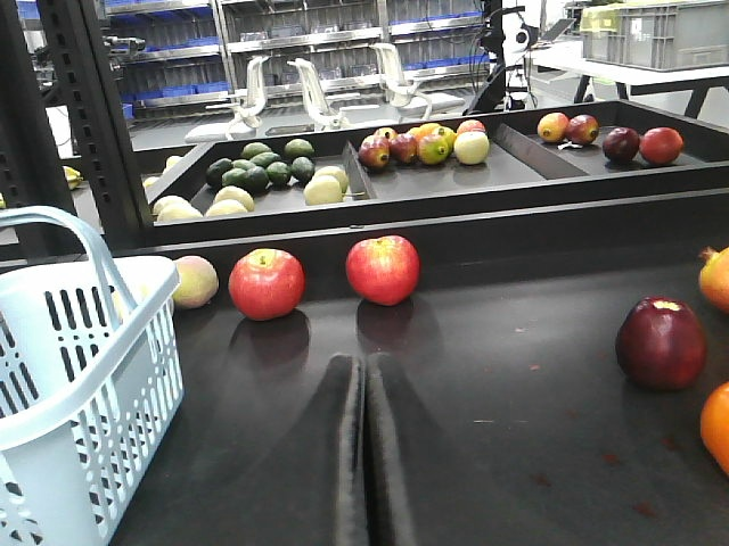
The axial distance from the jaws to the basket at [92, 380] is 22.7 centimeters.
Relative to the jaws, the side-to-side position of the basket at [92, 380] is 17.8 centimeters to the left.
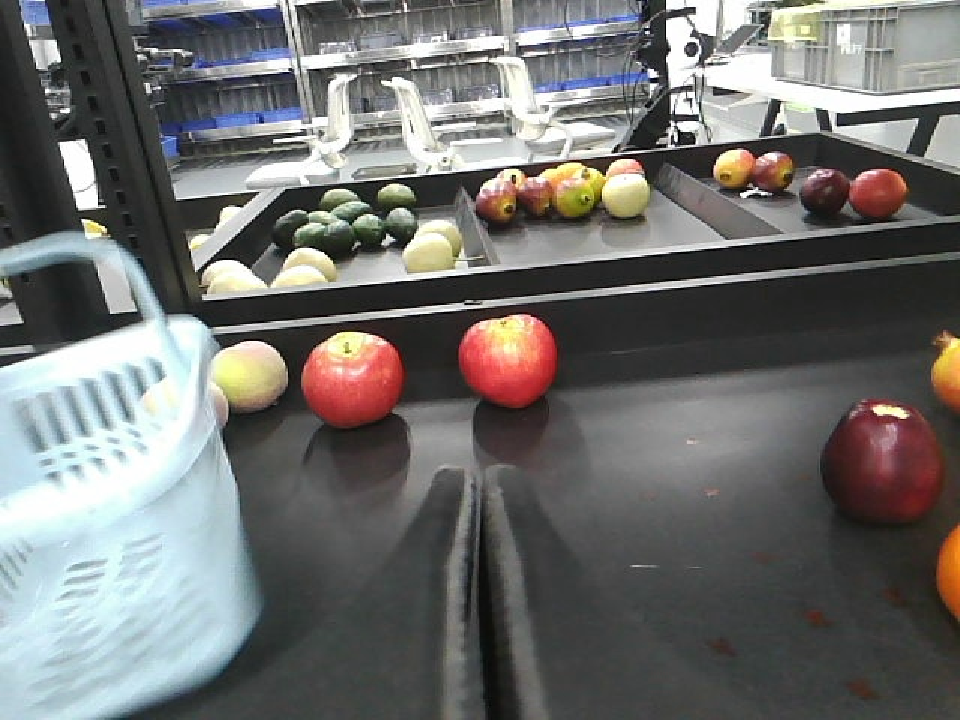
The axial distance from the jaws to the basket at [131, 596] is 22.2 centimeters.
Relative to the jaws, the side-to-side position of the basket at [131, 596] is 18.0 centimeters to the left.
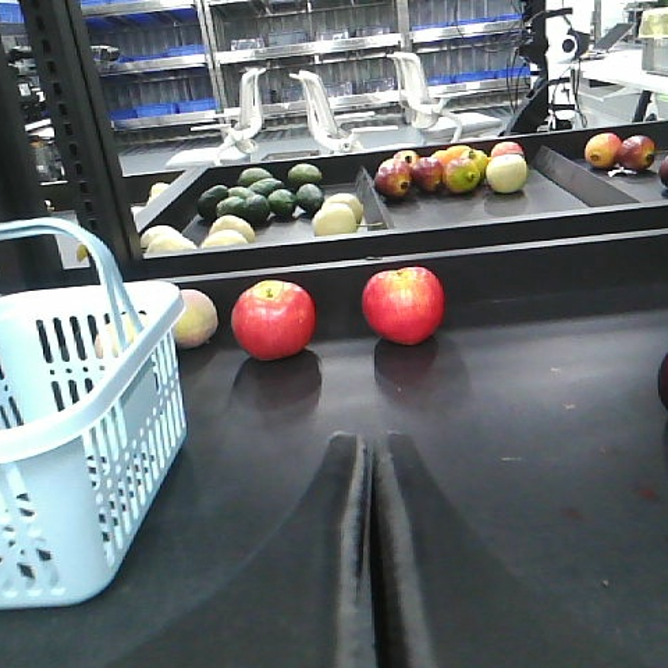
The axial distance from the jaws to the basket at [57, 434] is 25.8 centimeters.
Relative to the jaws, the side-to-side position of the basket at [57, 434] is 18.1 centimeters to the left.
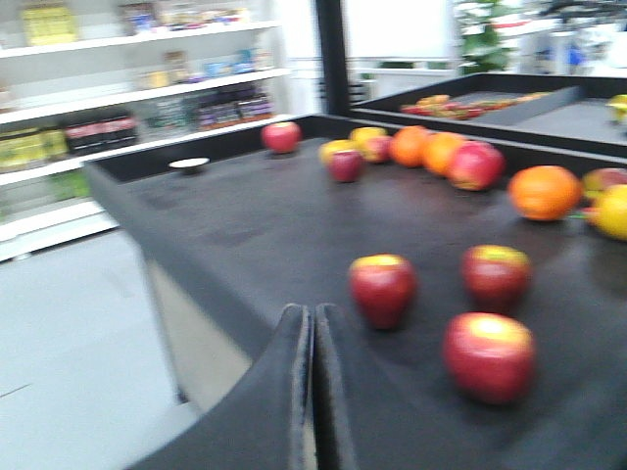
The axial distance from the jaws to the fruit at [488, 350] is 25.0 centimeters.
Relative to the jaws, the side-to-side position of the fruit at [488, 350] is 15.6 centimeters to the right.
